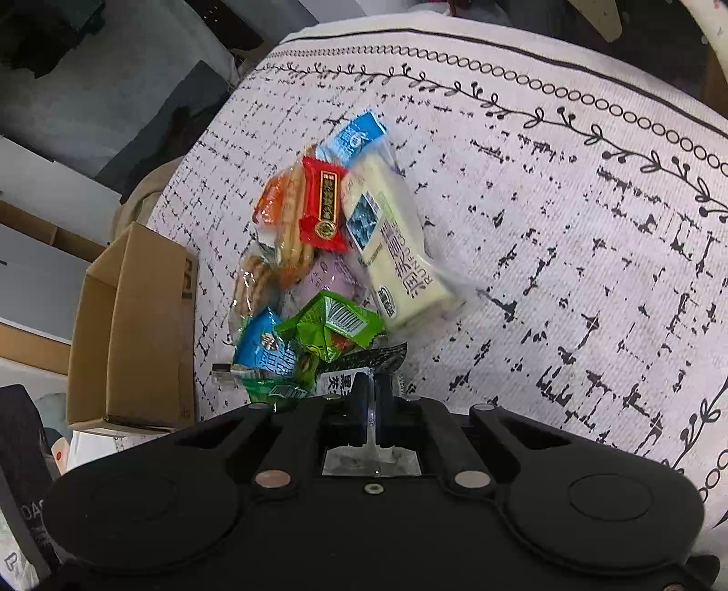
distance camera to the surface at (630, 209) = 143 mm
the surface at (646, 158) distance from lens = 139 mm
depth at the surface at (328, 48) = 330 mm
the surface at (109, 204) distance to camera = 1370 mm
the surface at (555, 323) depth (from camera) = 153 mm
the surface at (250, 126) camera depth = 373 mm
